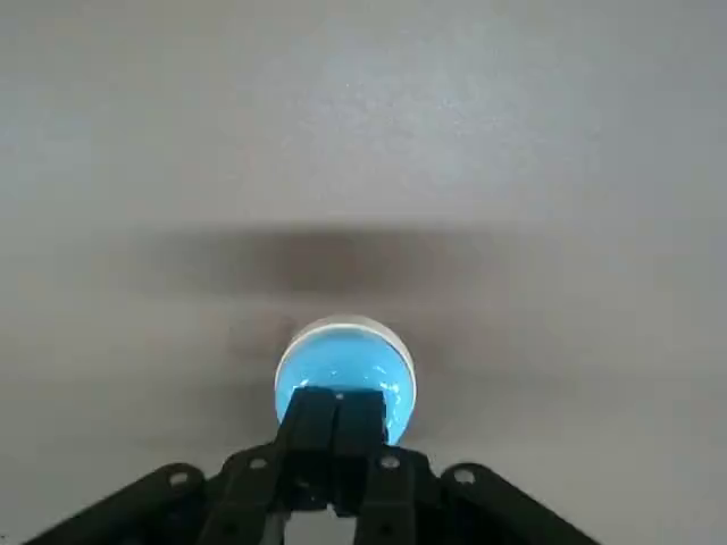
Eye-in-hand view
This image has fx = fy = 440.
<question>Say which is more distant from the camera: the surface at (553, 489) or the blue bell located at (345, 370).</question>
<answer>The surface at (553, 489), I'd say.</answer>
<question>Of the surface at (124, 500) and the surface at (573, 78), which lies nearer to the camera?</question>
<answer>The surface at (124, 500) is nearer.</answer>
<question>Please compute the straight-line distance between the surface at (186, 377) and the blue bell located at (345, 370). Report lengths in metres.</question>
<answer>My estimate is 0.082 m.</answer>
